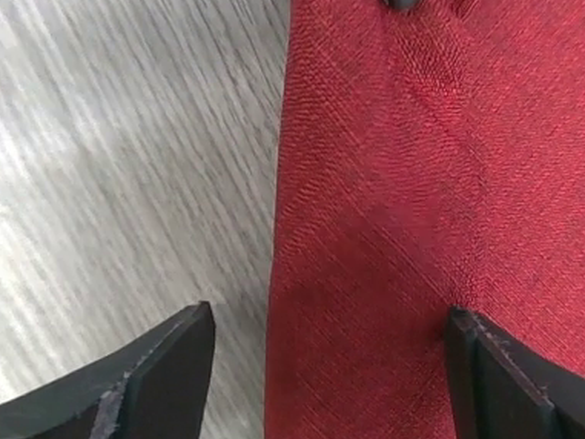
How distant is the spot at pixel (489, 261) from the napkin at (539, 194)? The distance is about 1.0 inches.
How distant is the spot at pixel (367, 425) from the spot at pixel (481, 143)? The distance is about 3.3 inches.
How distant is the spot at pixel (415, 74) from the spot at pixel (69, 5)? The distance is about 3.3 inches.
